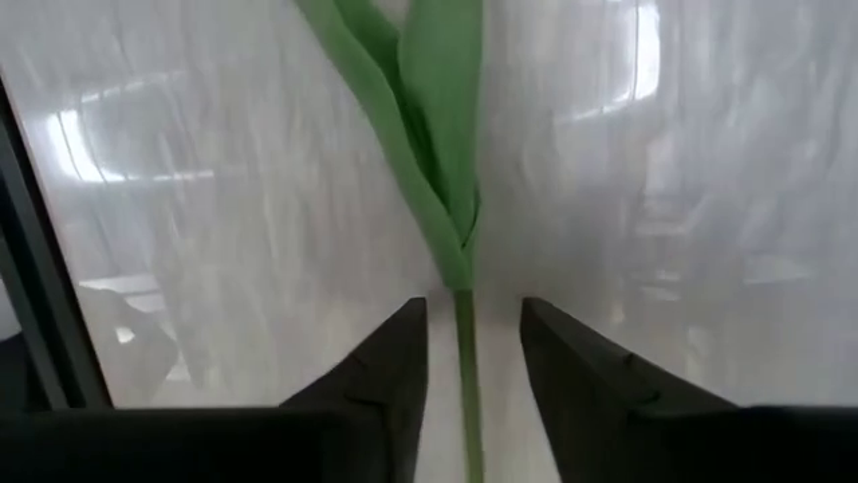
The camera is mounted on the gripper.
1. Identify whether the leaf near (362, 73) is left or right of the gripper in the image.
left
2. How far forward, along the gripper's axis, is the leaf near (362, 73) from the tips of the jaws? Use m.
0.007
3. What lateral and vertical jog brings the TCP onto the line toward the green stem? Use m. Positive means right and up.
[-0.003, 0.004]
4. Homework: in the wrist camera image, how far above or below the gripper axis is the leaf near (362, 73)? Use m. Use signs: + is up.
0.057
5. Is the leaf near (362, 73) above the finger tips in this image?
yes
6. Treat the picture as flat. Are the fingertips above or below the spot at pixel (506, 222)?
below
